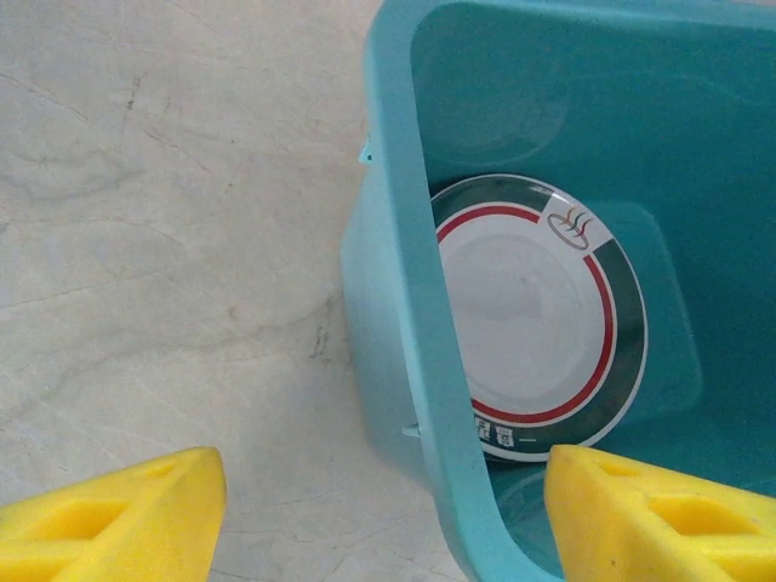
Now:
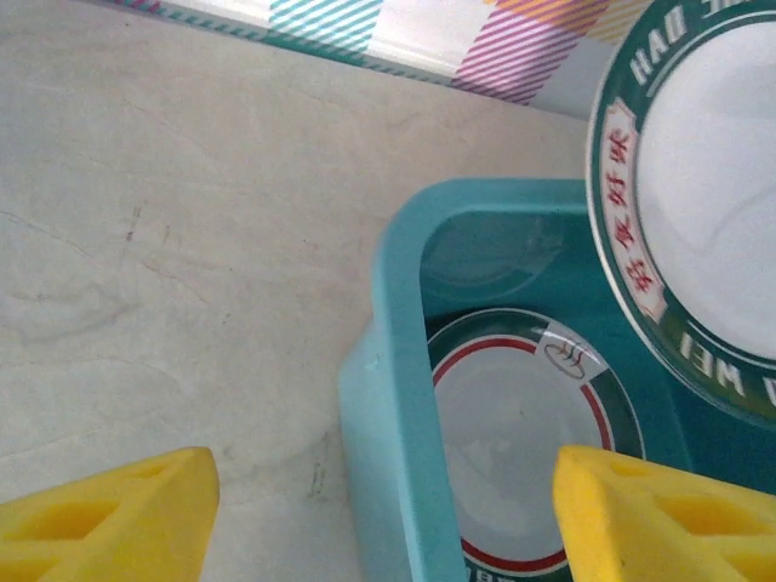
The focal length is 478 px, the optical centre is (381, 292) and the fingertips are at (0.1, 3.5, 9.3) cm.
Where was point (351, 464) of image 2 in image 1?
[353, 329]
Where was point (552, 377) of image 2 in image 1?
[555, 248]
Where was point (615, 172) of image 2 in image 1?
out of view
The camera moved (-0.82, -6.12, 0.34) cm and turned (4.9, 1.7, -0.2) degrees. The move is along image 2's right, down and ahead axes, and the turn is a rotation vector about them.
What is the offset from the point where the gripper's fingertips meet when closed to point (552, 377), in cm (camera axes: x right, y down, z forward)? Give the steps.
Match in image 1: (555, 248)
Lens distortion: small
With the camera's turn undone = (555, 248) rotated by (-4.9, -1.7, 0.2) degrees = (539, 290)
Shift in y = 290 − 377 = -87 px
Pixels from centre = 290 − 292 = -2 px
Depth = (focal length × move down − pixels from centre × move ahead) / shift = (478 × (-6.12) − (-2) × 0.34) / (-87) = (-2925.36 − (-0.68)) / (-87) = -2924.68 / (-87) = 33.6 cm
Right of the camera = (x − centre x) × depth / focal length = (552 − 381) × 33.6 / 478 = 12.0 cm
Down from the camera = (y − centre y) × depth / focal length = (377 − 292) × 33.6 / 478 = 6.0 cm
Offset = (right, down, depth) − fingertips = (12.0, 6.0, 33.6) − (0.1, 3.5, 9.3) = (11.9, 2.5, 24.3) cm
Is that point where the fingertips would close? no
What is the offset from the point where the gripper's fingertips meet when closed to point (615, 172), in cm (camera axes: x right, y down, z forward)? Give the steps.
Match in image 1: out of view, so can't triangulate
Depth by eye ≈ 16.7 cm
Right of the camera = (x − centre x) × depth / focal length = (615 − 381) × 16.7 / 478 = 8.2 cm
Down from the camera = (y − centre y) × depth / focal length = (172 − 292) × 16.7 / 478 = -4.2 cm
Offset = (right, down, depth) − fingertips = (8.2, -4.2, 16.7) − (0.1, 3.5, 9.3) = (8.1, -7.7, 7.4) cm
Is that point where the fingertips would close? no
